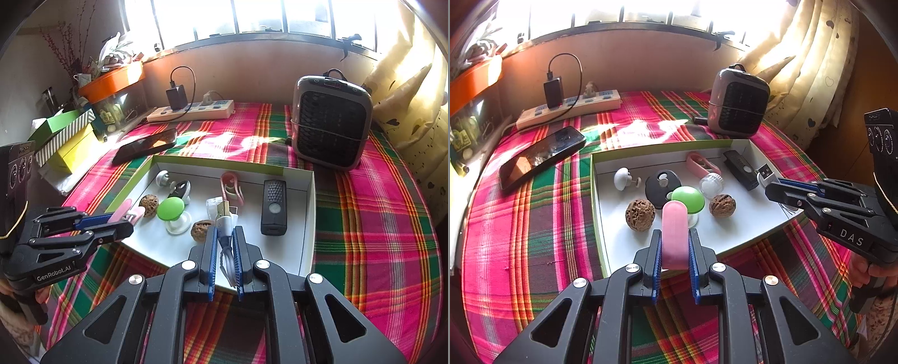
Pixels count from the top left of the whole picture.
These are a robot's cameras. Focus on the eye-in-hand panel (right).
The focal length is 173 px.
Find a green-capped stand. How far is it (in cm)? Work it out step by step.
Pixel: (688, 198)
Edges: (680, 186), (698, 215)
Apparent size = sqrt((698 - 680)^2 + (215 - 186)^2) = 34 px
Actual size: about 3.4 cm
Depth = focal length * actual size / apparent size = 173 * 3.4 / 34 = 17.3 cm
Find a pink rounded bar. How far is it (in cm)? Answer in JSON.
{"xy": [674, 232], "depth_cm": 11.0}
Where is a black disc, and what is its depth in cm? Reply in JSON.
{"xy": [660, 185], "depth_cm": 18.7}
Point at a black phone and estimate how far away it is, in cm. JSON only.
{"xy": [540, 157], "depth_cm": 20.0}
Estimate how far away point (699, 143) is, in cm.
23.0
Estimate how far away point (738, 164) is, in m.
0.229
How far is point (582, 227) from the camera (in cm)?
16.0
